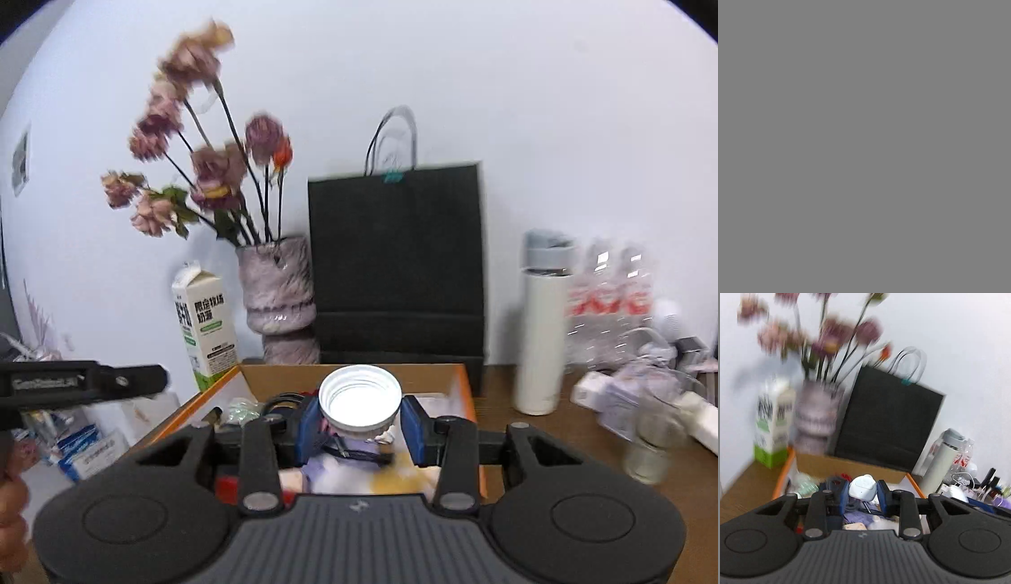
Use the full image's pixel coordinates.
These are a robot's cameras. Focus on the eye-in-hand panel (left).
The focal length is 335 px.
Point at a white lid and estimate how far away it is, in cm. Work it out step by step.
Position in the image: (361, 399)
Opposite edges: (360, 364), (360, 439)
Size in pixels = 439 − 364 = 75 px
True size ≈ 3.2 cm
Depth = focal length × true size ÷ size in pixels = 335 × 3.2 ÷ 75 = 14.3 cm
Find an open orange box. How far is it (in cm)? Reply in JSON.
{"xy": [457, 381], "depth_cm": 38.6}
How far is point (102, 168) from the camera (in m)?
0.699
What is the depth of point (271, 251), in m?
0.480
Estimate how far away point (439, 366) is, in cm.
41.3
